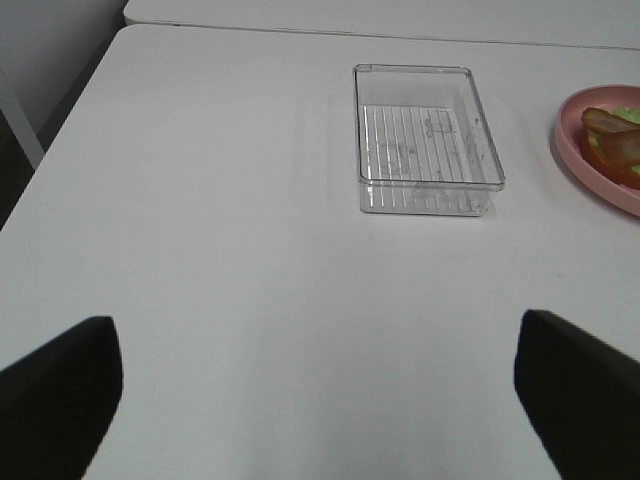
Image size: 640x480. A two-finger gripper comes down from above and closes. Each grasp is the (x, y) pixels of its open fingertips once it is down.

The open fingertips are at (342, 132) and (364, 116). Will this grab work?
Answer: No

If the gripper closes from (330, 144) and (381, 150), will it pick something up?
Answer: Yes

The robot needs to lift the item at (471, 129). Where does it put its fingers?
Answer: [[448, 137], [493, 119]]

